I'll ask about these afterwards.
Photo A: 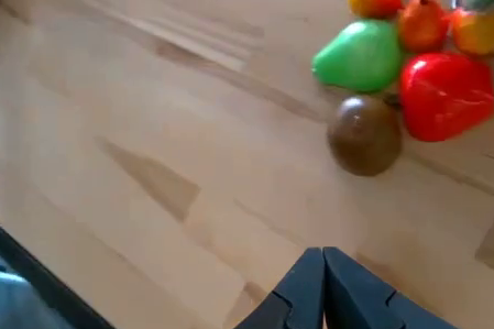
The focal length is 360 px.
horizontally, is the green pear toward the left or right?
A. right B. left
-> A
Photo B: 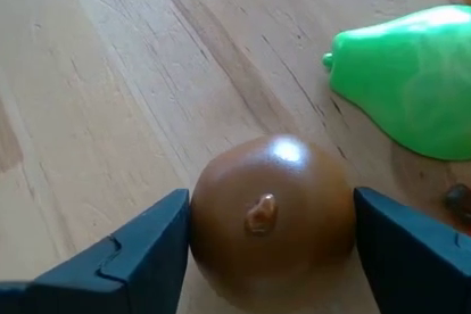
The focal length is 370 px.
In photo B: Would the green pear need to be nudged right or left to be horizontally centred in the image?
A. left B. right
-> A
